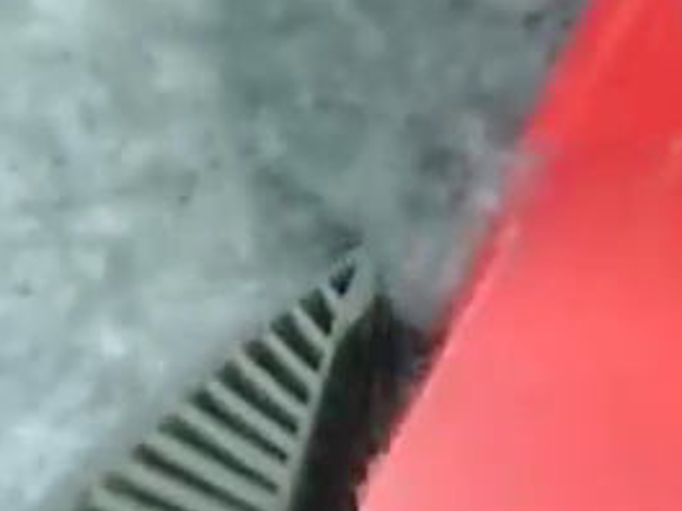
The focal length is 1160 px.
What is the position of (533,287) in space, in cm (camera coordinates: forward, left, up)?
(11.1, -1.8, -0.3)

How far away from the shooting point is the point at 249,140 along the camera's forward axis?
0.106 m

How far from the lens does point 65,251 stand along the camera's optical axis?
0.115 metres

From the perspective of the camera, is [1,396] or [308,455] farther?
[1,396]

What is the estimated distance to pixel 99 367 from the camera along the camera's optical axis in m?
0.124

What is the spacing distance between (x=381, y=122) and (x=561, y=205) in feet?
0.059

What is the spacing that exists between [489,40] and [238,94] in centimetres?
2.2

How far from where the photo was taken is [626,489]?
0.126 m

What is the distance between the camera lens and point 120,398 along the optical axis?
12.7 cm

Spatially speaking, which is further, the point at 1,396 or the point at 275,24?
the point at 1,396

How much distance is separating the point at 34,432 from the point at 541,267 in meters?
0.057

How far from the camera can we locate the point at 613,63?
95 millimetres

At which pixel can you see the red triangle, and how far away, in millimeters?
[618, 380], 117 millimeters

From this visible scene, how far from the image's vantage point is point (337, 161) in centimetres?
10.7

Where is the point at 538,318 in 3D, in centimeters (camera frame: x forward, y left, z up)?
(11.3, -1.9, -0.6)

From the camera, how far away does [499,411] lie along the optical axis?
0.395 ft

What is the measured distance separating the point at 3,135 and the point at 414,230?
37mm
